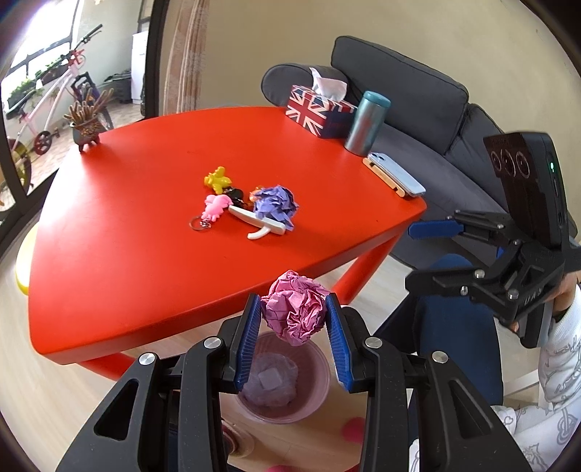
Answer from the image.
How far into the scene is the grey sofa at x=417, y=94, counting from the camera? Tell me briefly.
Depth: 32.3 inches.
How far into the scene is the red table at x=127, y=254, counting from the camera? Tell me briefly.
Depth: 8.0 inches.
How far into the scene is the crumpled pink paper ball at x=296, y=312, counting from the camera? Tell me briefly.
Depth: 4.1 inches.
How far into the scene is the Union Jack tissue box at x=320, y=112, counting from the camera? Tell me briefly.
Depth: 18.3 inches.
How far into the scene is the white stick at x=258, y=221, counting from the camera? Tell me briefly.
Depth: 10.2 inches.
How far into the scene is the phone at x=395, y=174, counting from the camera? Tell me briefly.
Depth: 16.6 inches.
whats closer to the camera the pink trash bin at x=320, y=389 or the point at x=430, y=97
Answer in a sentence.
I'd say the pink trash bin at x=320, y=389.
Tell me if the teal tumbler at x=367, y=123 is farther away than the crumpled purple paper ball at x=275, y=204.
yes
